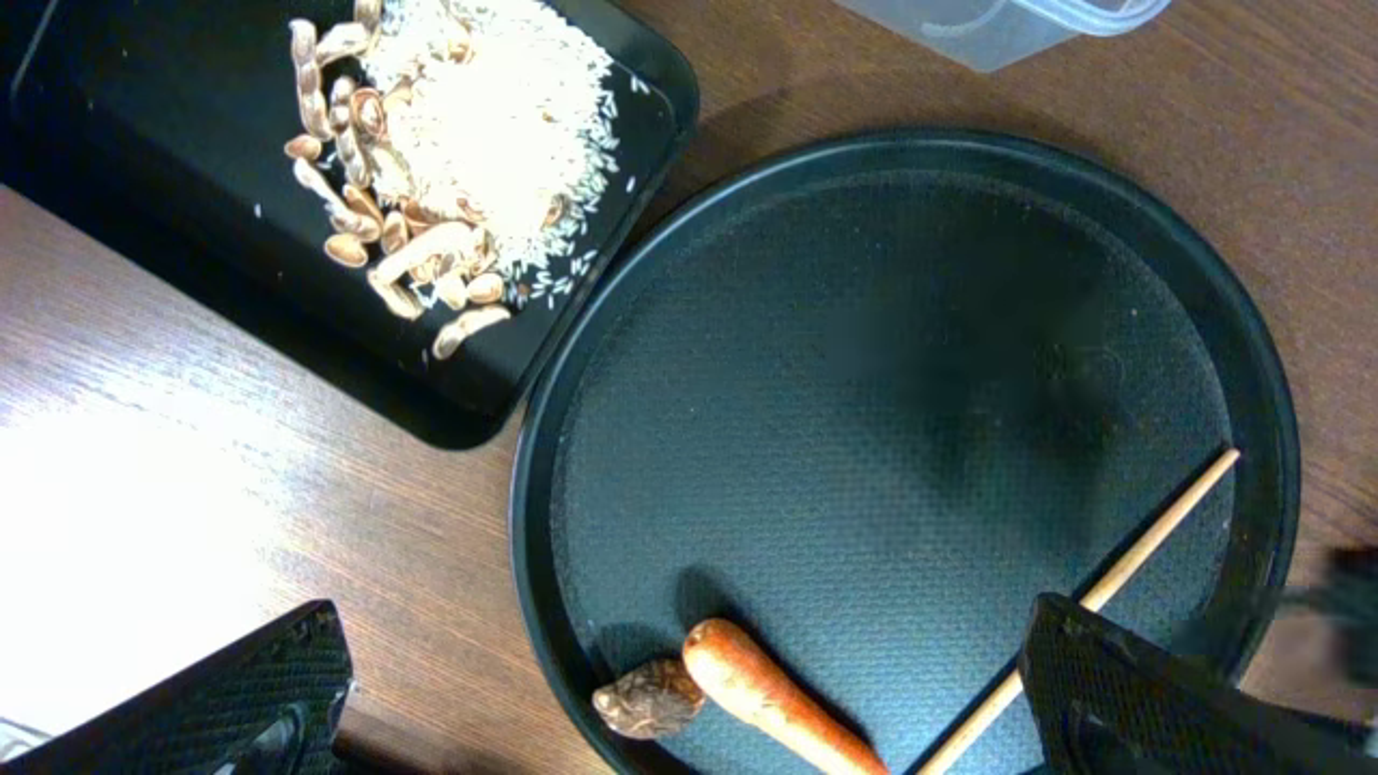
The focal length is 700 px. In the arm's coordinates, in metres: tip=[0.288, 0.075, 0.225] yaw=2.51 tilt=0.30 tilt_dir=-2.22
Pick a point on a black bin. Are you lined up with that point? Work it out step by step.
Black bin: at (130, 237)
Where the gripper would land: (685, 386)
Gap right in the picture ≈ -0.244 m
Gap up in the picture ≈ 0.064 m
Picture right, in the arm's axes = (cos(yaw), sin(yaw)) = (cos(2.51), sin(2.51)) = (-0.807, 0.590)
Picture up, in the arm's axes = (-sin(yaw), cos(yaw)) = (-0.590, -0.807)
Move = gap right × picture right + gap up × picture up = -0.244 × (-0.807, 0.590) + 0.064 × (-0.590, -0.807) = (0.159, -0.196) m
New position = tip + move = (0.288, 0.075) + (0.159, -0.196) = (0.447, -0.121) m
Distance to move = √(0.159² + (-0.196)²) = 0.252 m
Lined up (within 0.02 m)? 0.252 ≥ 0.02, so no
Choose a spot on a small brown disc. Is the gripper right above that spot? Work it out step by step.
Small brown disc: at (644, 694)
Where the gripper would land: (685, 386)
Gap right in the picture ≈ -0.018 m
Gap up in the picture ≈ -0.148 m
Picture right, in the arm's axes = (cos(yaw), sin(yaw)) = (cos(2.51), sin(2.51)) = (-0.807, 0.590)
Picture up, in the arm's axes = (-sin(yaw), cos(yaw)) = (-0.590, -0.807)
Move = gap right × picture right + gap up × picture up = -0.018 × (-0.807, 0.590) + (-0.148) × (-0.590, -0.807) = (0.102, 0.109) m
New position = tip + move = (0.288, 0.075) + (0.102, 0.109) = (0.390, 0.184) m
Distance to move = √(0.102² + 0.109²) = 0.149 m
Lined up (within 0.02 m)? 0.149 ≥ 0.02, so no
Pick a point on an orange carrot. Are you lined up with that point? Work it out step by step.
Orange carrot: at (778, 705)
Where the gripper would land: (685, 386)
Gap right in the picture ≈ 0.047 m
Gap up in the picture ≈ -0.152 m
Picture right, in the arm's axes = (cos(yaw), sin(yaw)) = (cos(2.51), sin(2.51)) = (-0.807, 0.590)
Picture up, in the arm's axes = (-sin(yaw), cos(yaw)) = (-0.590, -0.807)
Move = gap right × picture right + gap up × picture up = 0.047 × (-0.807, 0.590) + (-0.152) × (-0.590, -0.807) = (0.052, 0.150) m
New position = tip + move = (0.288, 0.075) + (0.052, 0.150) = (0.340, 0.225) m
Distance to move = √(0.052² + 0.150²) = 0.159 m
Lined up (within 0.02 m)? 0.159 ≥ 0.02, so no
